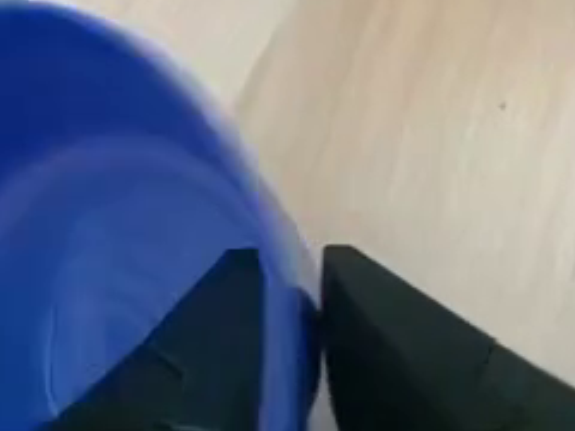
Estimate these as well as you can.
Pixel <238, 130> is at a depth of 20.9 cm.
From the lens, pixel <204, 317> is about 8.2 cm away.
Comparing how far pixel <382, 429> and pixel <128, 207> are from the camera, the farther is pixel <128, 207>.
The straight-line distance between pixel <204, 317> and pixel <293, 77> is 14.1 cm.
Pixel <293, 77> has a depth from the camera of 21.3 cm.
